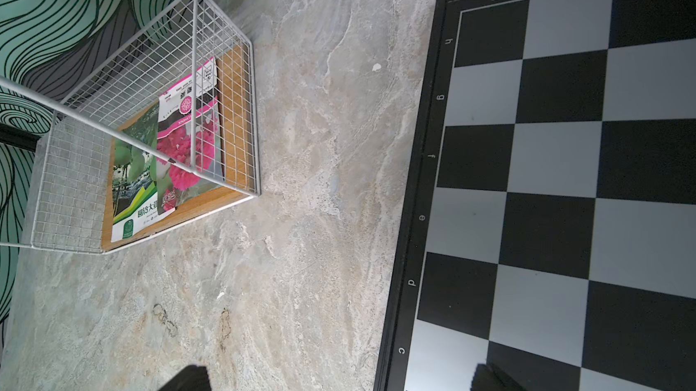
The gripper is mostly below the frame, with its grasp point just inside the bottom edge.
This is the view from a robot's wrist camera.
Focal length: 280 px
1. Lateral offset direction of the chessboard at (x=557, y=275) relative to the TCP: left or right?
Right
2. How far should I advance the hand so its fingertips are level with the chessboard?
59 millimetres
